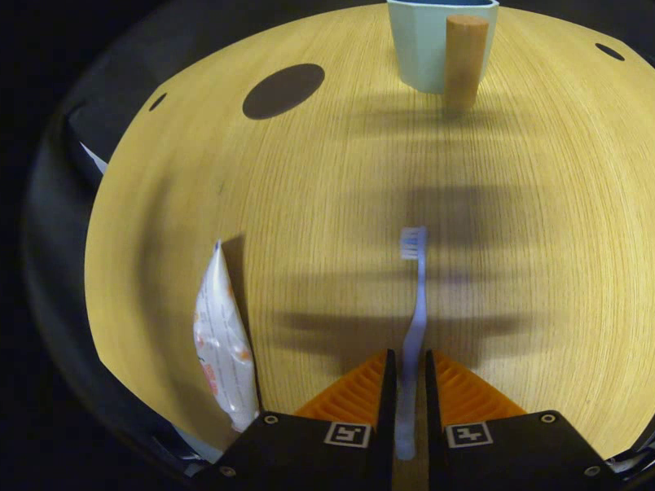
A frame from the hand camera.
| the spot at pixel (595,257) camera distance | 0.093 metres |
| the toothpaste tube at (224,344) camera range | 0.158 metres |
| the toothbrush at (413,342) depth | 0.130 metres |
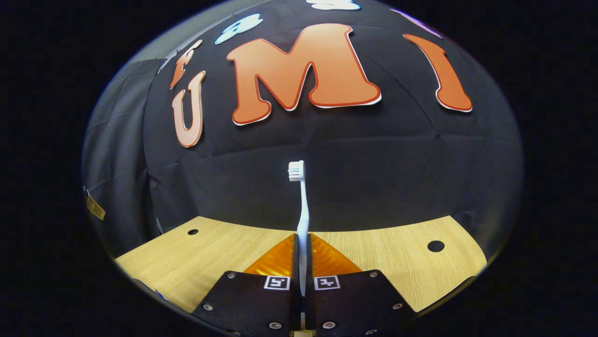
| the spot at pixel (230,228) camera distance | 0.518 metres |
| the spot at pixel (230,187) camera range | 0.463 metres |
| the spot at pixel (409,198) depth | 0.315 metres |
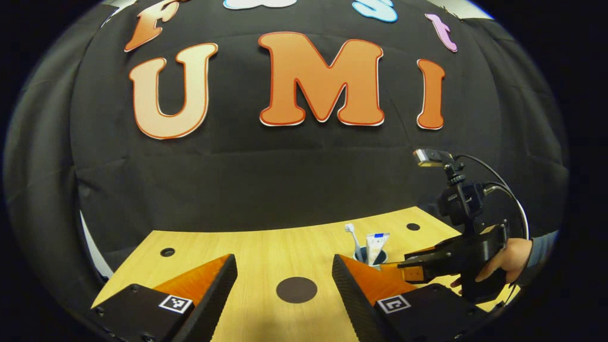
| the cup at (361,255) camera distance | 0.398 metres |
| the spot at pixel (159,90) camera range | 0.396 metres |
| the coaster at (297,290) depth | 0.381 metres |
